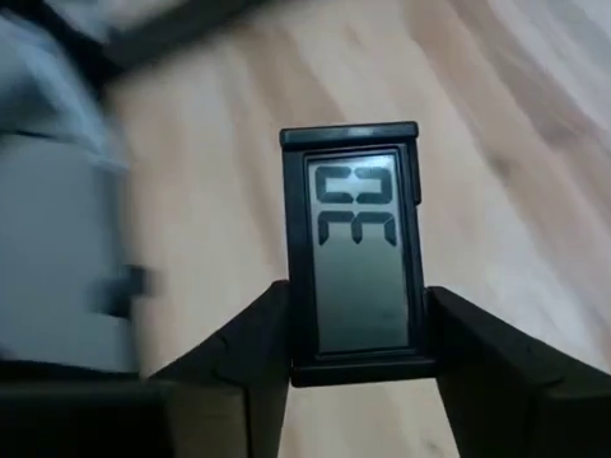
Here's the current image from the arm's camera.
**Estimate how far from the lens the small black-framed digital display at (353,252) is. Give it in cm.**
10.4 cm.

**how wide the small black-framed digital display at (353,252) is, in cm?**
roughly 3.3 cm

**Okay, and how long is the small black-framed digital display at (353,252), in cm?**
That's around 6.5 cm.

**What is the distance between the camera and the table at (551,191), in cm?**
Depth: 29.8 cm.

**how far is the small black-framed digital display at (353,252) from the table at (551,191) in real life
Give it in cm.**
It comes to 25.4 cm.

